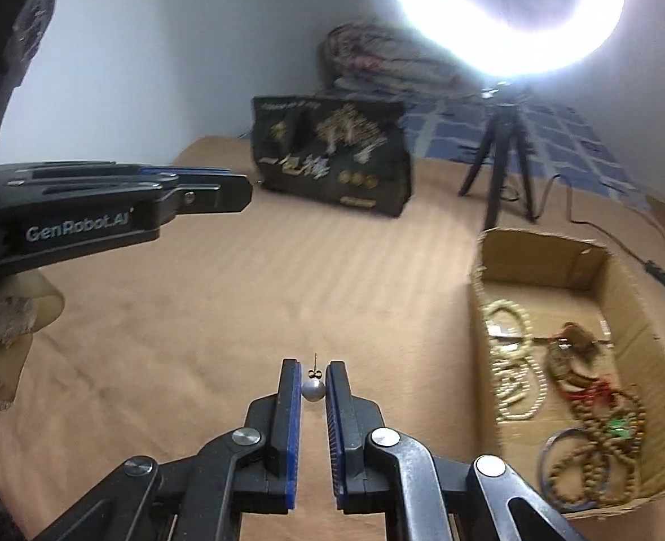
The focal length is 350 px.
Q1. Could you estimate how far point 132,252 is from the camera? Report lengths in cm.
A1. 43.1

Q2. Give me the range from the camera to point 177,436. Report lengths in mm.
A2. 240

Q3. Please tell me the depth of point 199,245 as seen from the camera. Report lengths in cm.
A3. 43.4

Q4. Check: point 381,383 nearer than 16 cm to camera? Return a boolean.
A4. false

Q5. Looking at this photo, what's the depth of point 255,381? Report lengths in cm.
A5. 27.9

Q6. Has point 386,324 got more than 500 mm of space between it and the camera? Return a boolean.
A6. false

